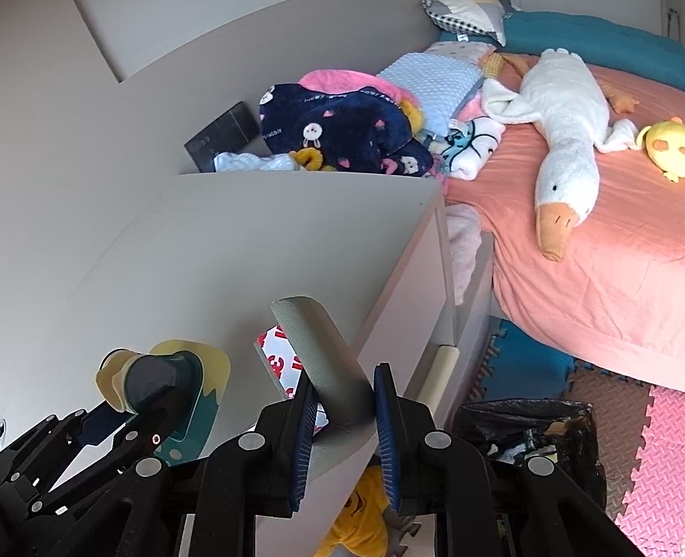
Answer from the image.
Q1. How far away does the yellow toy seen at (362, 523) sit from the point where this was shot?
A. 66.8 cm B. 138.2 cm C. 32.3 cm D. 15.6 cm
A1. A

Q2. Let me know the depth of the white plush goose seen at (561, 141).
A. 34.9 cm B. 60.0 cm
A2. B

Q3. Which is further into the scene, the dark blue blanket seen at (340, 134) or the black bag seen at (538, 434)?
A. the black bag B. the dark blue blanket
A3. A

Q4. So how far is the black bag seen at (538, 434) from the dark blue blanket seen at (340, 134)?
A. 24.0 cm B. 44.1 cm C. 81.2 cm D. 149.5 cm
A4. C

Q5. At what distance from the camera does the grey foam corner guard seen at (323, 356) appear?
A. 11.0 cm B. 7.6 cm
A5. A

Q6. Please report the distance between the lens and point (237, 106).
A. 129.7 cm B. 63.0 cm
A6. B

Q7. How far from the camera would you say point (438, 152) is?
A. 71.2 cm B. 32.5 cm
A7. A

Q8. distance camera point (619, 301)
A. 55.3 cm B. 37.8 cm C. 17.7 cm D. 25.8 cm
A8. A

